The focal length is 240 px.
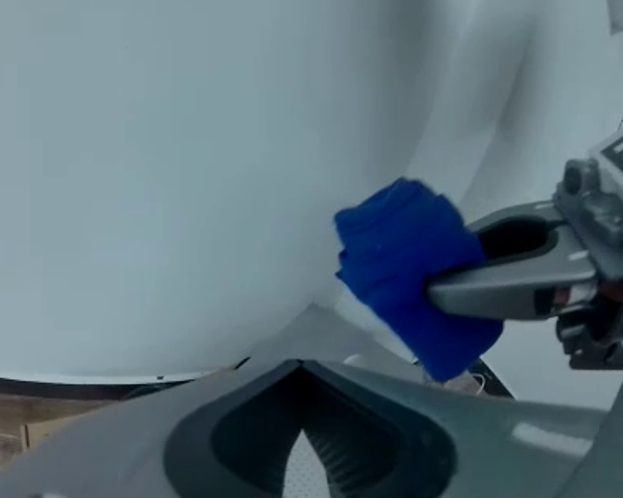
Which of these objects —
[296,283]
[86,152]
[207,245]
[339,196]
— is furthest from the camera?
[296,283]

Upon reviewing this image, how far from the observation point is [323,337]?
1.123 feet

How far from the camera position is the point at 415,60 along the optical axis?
0.271 meters

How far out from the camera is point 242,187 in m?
0.291

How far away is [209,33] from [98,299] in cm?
38.1

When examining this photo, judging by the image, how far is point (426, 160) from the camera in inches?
14.05

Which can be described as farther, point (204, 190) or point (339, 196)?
point (339, 196)

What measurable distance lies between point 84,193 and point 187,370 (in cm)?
41.4

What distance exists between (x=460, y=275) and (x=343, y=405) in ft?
0.343

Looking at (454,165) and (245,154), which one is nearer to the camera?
(245,154)

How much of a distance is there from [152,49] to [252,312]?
16.40 inches

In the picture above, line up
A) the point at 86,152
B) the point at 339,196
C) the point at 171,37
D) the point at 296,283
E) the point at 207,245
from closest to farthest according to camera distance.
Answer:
1. the point at 171,37
2. the point at 86,152
3. the point at 207,245
4. the point at 339,196
5. the point at 296,283

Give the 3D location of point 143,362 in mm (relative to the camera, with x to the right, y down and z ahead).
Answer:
(-331, 230, 388)

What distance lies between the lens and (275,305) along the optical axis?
1.473ft

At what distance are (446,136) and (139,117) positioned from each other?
41.2cm

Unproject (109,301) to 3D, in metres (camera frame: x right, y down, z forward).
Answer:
(-0.305, 0.083, 0.292)

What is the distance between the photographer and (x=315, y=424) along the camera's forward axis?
3.84 inches

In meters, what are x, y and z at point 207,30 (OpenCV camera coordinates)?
(-0.100, -0.216, 0.172)

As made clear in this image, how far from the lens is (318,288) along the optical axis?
47.1cm

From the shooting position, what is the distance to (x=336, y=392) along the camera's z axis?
82 mm

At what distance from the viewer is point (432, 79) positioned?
299mm
